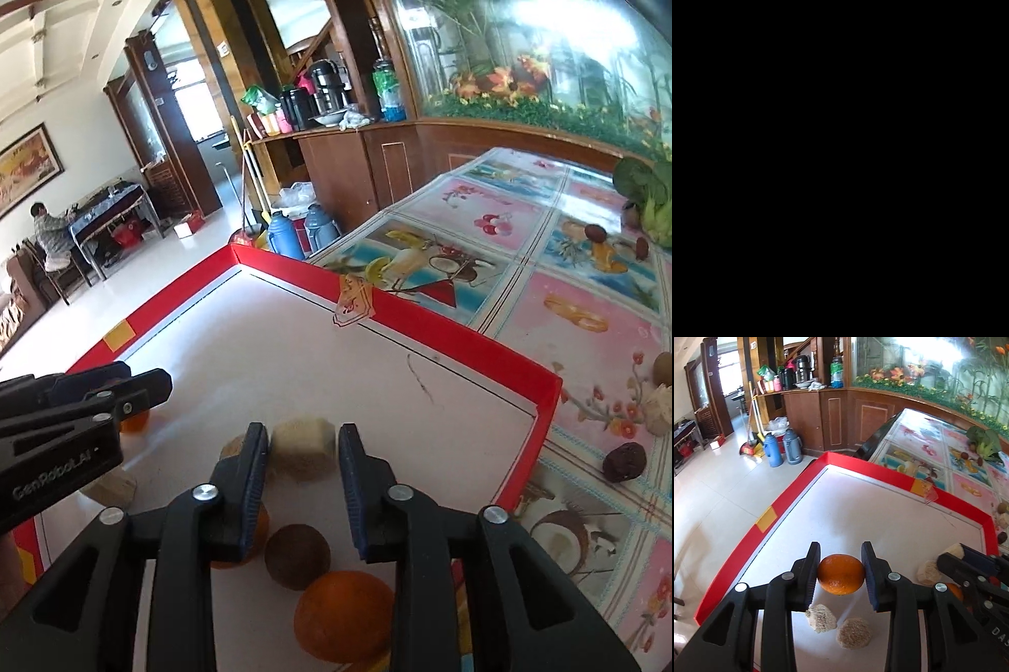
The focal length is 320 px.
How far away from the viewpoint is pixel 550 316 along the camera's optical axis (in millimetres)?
182

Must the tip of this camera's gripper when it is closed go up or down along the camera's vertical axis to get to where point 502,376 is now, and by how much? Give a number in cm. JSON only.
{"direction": "up", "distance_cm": 2.3}

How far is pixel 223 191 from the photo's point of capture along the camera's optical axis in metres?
3.480

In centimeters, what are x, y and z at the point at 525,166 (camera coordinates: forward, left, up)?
(39.8, -31.6, 27.7)

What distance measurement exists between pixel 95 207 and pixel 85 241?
1.317 ft

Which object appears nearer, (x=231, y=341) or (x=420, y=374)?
(x=420, y=374)

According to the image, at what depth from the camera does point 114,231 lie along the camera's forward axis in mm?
3022

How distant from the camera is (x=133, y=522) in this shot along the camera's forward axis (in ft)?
0.194

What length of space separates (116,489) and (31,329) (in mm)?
4180

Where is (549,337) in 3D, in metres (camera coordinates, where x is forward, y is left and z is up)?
(0.170, -0.136, 0.000)

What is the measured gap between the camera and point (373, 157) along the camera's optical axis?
124.5cm

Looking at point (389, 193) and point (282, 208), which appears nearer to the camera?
point (389, 193)

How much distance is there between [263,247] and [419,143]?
1.280 metres

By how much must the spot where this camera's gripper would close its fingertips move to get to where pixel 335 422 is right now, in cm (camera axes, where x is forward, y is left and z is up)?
(2.2, -1.2, 0.1)

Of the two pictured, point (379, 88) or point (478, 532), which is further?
point (379, 88)

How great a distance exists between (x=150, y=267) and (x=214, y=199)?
1.191 meters

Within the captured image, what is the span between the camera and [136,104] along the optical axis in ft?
8.737

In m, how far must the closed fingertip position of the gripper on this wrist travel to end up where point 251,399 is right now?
0.053

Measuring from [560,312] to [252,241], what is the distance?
211.6cm

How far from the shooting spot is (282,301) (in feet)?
0.737

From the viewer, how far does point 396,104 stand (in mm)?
1082

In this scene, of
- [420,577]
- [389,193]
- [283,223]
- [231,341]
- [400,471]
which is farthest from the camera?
[283,223]

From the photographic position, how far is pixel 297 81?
1431mm

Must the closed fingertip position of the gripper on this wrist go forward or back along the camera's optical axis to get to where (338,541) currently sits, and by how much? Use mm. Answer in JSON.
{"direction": "back", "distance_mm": 21}

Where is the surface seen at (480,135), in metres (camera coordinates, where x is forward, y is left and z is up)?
(0.956, -0.579, 0.769)

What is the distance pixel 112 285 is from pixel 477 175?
3101 mm

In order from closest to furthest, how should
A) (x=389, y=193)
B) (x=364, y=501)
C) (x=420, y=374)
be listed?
(x=364, y=501) < (x=420, y=374) < (x=389, y=193)
